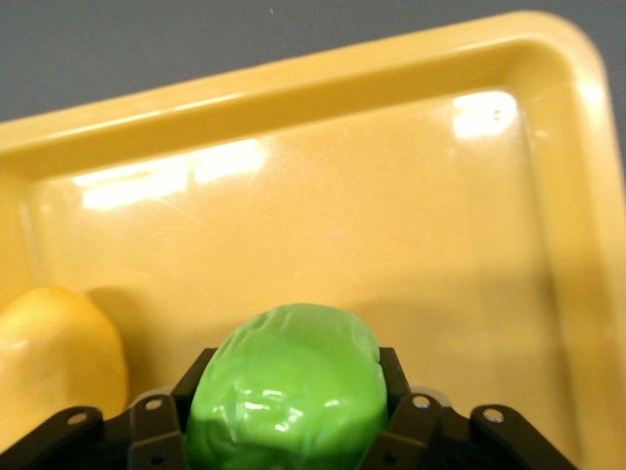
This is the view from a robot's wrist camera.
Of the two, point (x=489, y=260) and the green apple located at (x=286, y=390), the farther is point (x=489, y=260).
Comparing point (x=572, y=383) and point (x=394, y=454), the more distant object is point (x=572, y=383).
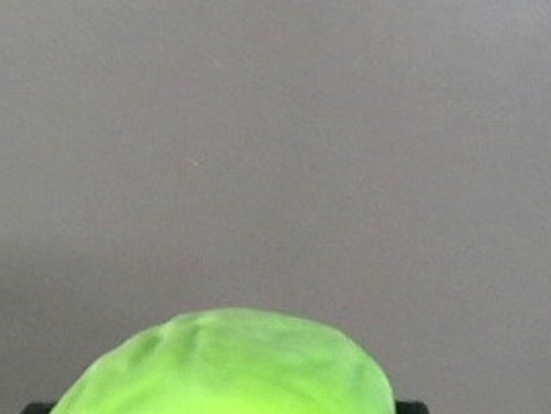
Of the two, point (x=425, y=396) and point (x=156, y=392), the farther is point (x=425, y=396).
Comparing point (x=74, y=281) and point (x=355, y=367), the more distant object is point (x=74, y=281).
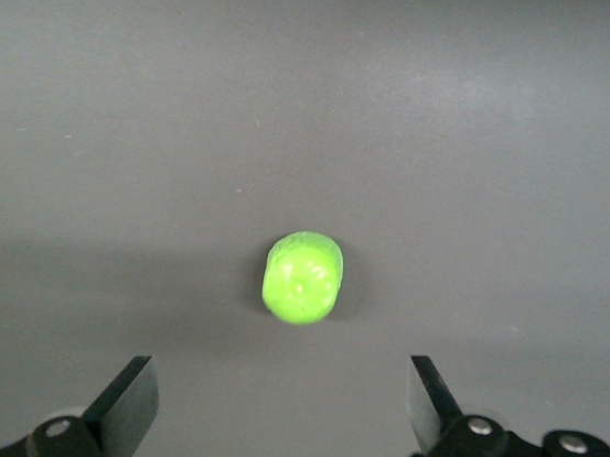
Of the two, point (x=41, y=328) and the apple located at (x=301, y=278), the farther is point (x=41, y=328).
